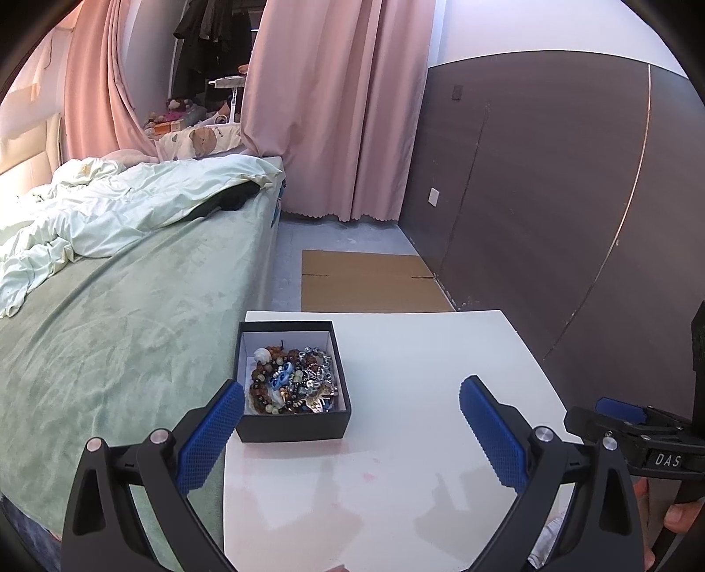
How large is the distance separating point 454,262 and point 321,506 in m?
1.214

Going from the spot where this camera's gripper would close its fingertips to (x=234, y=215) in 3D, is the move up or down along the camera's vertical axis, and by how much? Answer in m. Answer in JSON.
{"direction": "up", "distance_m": 0.274}

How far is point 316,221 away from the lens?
181.3cm

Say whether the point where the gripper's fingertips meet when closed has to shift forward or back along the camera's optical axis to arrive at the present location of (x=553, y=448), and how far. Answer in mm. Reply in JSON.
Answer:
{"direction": "back", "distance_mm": 76}

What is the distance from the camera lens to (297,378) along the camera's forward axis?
0.256m

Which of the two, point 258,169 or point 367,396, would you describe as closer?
point 367,396

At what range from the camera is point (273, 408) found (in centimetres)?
23.9

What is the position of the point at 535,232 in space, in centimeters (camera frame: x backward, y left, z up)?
(-72.3, -60.2, 22.8)

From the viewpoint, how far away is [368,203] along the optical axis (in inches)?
67.89

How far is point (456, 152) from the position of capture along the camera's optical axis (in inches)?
44.29

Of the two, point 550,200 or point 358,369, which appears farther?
point 550,200

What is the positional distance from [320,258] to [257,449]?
1247 millimetres

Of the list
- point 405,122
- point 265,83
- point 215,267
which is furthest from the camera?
point 405,122

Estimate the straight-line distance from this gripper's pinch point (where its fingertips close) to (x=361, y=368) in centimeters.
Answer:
21.0

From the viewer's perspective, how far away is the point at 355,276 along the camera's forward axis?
1.331 metres

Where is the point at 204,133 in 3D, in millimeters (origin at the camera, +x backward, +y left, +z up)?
(-1290, 944, 1079)

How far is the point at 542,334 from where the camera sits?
2.304 feet

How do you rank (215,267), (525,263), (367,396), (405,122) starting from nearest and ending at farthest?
(367,396) < (215,267) < (525,263) < (405,122)

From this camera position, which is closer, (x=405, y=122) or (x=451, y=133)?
(x=451, y=133)

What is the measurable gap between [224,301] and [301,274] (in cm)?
89.8

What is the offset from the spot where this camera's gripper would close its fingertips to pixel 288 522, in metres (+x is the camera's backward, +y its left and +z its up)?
(-0.045, 0.057, -0.161)

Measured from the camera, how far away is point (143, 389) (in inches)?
9.63

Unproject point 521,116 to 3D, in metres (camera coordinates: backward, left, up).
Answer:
(-0.670, -0.619, 0.680)

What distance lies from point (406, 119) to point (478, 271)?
1.061 meters

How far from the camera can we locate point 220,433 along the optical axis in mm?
81

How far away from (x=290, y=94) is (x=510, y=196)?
50.06 inches

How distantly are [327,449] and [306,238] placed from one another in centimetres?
146.7
